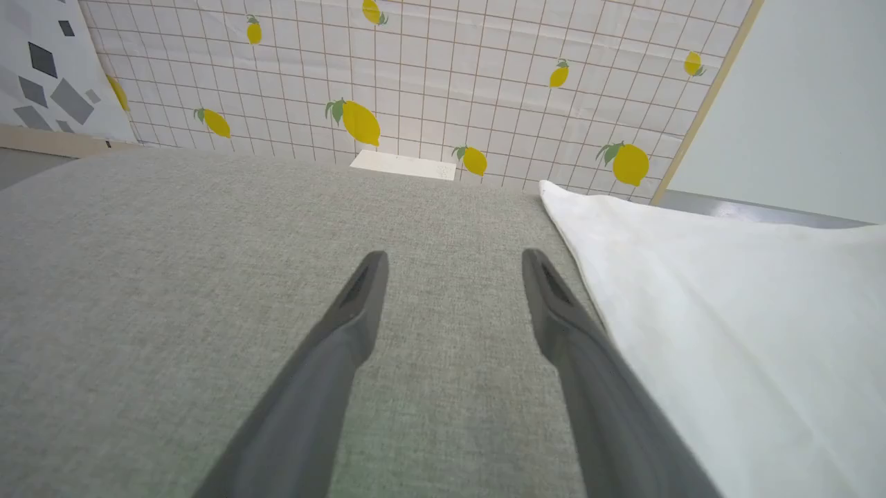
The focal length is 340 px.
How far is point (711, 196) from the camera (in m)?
0.913
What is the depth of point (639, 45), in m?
0.581
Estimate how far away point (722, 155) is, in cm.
84.6
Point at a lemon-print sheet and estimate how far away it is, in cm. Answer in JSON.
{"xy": [416, 76], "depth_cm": 65.6}
